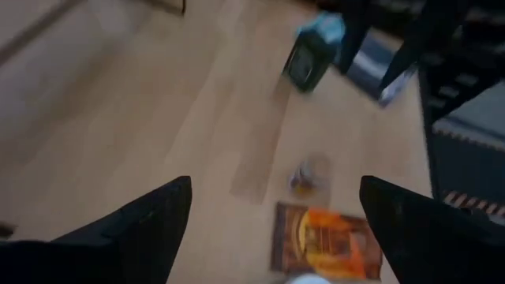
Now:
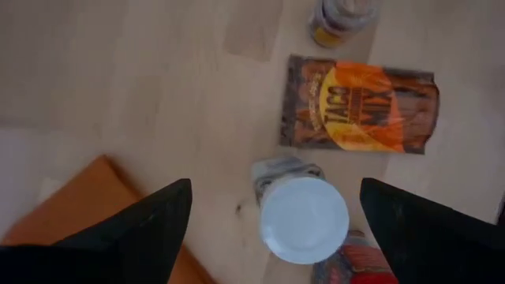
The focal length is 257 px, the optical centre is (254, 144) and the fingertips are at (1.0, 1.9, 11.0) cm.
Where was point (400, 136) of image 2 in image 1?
[360, 265]
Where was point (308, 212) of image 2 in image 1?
out of view
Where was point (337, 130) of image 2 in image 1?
[315, 259]
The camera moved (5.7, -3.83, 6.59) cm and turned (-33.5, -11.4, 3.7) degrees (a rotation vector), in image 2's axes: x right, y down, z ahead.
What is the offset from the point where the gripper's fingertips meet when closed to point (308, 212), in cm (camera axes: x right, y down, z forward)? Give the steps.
Match in image 1: out of view, so can't triangulate
Depth by eye ≈ 12.5 cm
Right of the camera = (x − centre x) × depth / focal length = (308 − 254) × 12.5 / 257 = 2.6 cm
Down from the camera = (y − centre y) × depth / focal length = (212 − 144) × 12.5 / 257 = 3.3 cm
Offset = (right, down, depth) − fingertips = (2.6, 3.3, 12.5) − (1.0, 1.9, 11.0) = (1.6, 1.4, 1.5) cm
Would closing now pinch that exact spot? no
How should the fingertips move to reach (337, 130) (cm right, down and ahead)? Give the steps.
Match in image 1: (315, 259)
Lens distortion: small
With the camera's turn undone = (315, 259) rotated by (33.5, 11.4, -3.7) degrees = (369, 98)
Disparity in x = 369 − 337 = 32 px
Pixels from centre = 369 − 254 = 115 px
Depth = (focal length × move right − pixels from centre × move ahead) / disparity = (257 × 5.7 − 115 × 6.59) / 32 = (1464.9 − 757.85) / 32 = 707.05 / 32 = 22.1 cm
Right of the camera = (x − centre x) × depth / focal length = (337 − 254) × 22.1 / 257 = 7.1 cm
Down from the camera = (y − centre y) × depth / focal length = (130 − 144) × 22.1 / 257 = -1.2 cm
Offset = (right, down, depth) − fingertips = (7.1, -1.2, 22.1) − (1.0, 1.9, 11.0) = (6.1, -3.1, 11.1) cm
Would closing now pinch that exact spot? no
